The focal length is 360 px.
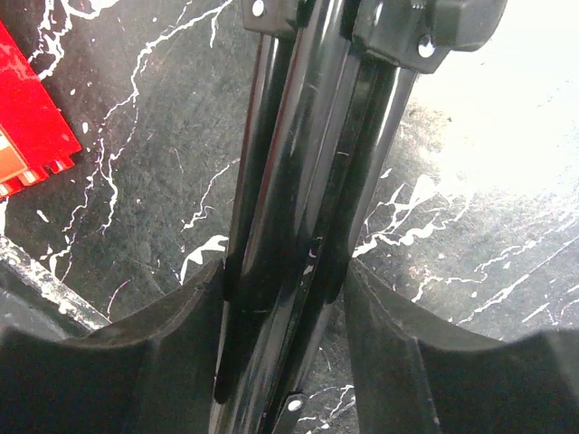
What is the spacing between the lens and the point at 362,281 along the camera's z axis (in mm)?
113

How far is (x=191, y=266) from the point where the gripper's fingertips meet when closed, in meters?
0.048

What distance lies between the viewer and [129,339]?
6.7 cm

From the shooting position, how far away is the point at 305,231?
0.371ft

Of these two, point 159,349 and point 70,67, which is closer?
point 159,349

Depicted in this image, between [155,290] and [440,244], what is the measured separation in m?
0.134

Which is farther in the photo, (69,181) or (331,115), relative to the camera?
(69,181)

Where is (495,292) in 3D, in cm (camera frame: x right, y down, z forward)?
(8.4, 2.9, 14.3)

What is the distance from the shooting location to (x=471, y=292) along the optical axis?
14.5 cm

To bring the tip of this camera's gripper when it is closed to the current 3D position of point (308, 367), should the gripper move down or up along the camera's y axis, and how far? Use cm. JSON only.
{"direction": "down", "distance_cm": 4.0}

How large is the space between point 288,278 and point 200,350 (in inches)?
1.44

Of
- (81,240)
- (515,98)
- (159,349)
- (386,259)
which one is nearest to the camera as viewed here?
(159,349)

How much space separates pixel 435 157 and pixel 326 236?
0.051m

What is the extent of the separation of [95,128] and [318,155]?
0.361 feet

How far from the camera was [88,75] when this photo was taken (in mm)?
148

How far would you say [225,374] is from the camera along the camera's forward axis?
0.130 m

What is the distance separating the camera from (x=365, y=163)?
115mm

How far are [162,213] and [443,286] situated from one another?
127 mm

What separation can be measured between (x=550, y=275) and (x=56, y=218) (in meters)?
0.222

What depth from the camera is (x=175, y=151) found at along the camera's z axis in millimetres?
151

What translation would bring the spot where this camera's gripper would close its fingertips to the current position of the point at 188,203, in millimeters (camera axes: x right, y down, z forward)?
(-44, -27, 8)

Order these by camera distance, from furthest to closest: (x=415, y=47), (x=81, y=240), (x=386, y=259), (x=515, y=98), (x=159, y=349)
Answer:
(x=81, y=240) → (x=386, y=259) → (x=515, y=98) → (x=415, y=47) → (x=159, y=349)

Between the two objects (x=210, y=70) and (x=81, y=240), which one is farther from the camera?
(x=81, y=240)

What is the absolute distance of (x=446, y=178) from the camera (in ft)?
0.439

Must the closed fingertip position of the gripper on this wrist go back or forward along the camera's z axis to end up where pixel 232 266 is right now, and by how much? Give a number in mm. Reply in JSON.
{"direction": "back", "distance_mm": 18}

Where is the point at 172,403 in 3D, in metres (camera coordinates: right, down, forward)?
(-0.024, 0.037, 0.072)

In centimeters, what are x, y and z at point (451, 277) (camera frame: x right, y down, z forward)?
(6.6, 2.3, 14.5)
